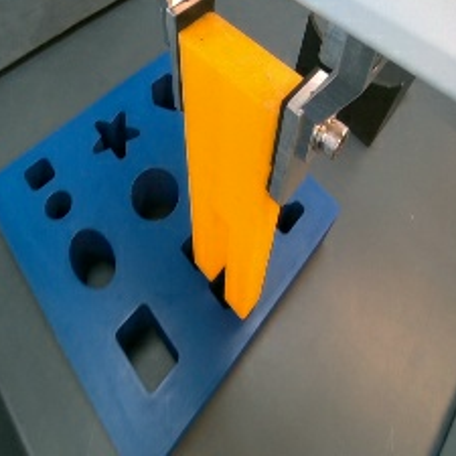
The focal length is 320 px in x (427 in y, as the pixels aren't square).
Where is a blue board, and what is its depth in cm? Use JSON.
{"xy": [96, 219], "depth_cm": 26.1}
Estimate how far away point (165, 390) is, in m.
0.21
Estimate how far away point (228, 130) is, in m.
0.13
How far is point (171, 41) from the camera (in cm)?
13.1
